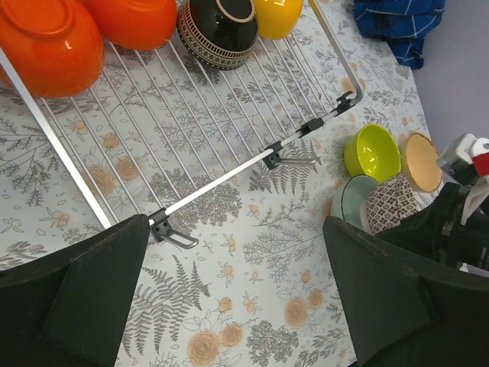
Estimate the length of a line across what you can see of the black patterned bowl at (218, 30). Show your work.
Physical size: about 10.0 cm
Opposite edges: (179, 35), (257, 35)
Size in the image = 257 - 179 = 78 px
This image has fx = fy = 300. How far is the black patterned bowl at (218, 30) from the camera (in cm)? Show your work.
Depth = focal length * physical size / size in the image = 300 * 10.0 / 78 = 38.5 cm
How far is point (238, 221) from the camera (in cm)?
42.1
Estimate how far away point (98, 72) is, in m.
0.315
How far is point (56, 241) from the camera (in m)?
0.316
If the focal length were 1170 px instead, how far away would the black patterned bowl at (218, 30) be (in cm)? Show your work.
Depth = focal length * physical size / size in the image = 1170 * 10.0 / 78 = 150.0 cm
